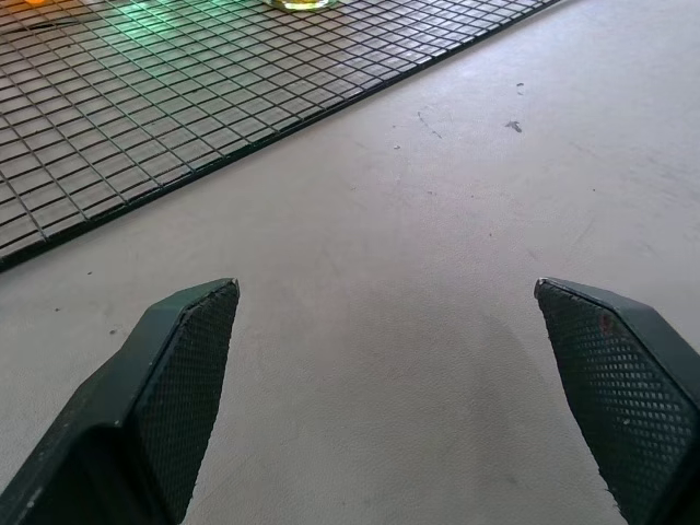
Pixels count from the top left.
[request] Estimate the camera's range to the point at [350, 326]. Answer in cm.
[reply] 12.0 centimetres.
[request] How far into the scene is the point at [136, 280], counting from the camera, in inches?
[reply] 5.1 inches.
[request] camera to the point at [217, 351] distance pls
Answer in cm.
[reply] 9.0 centimetres.
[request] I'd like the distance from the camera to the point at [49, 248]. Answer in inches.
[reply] 5.4 inches.
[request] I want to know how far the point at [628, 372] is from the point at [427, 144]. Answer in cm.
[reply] 13.0 centimetres.
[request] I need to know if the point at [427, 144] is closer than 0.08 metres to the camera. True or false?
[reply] False.
